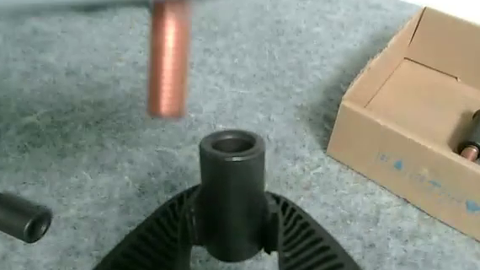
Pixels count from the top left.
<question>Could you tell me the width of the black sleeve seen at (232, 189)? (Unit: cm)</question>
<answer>About 2.0cm.</answer>
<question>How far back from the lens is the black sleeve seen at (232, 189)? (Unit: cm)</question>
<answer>About 10.3cm.</answer>
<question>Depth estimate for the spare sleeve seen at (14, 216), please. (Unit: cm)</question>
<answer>About 19.9cm.</answer>
